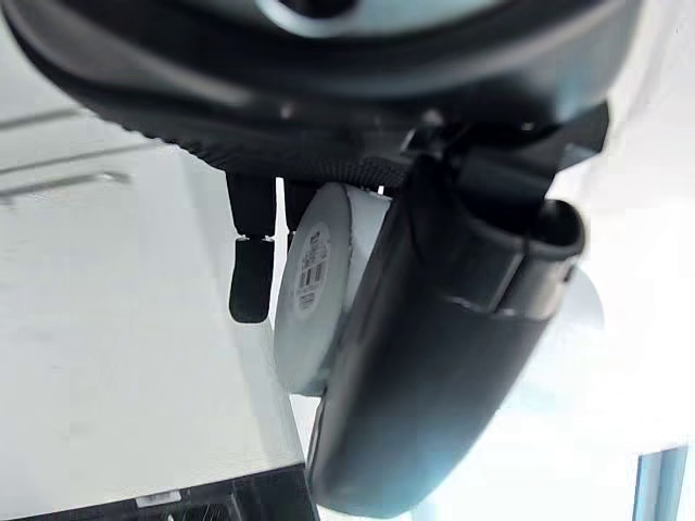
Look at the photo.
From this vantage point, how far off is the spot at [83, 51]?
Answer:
It's roughly 4.3 centimetres from the lens.
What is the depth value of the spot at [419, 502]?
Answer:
I'd say 8.7 centimetres.
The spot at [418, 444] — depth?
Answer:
7.5 centimetres or so.
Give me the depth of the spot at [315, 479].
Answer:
Close to 9.4 centimetres.
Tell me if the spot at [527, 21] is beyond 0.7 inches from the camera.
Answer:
yes
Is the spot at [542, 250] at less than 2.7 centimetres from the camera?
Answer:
no
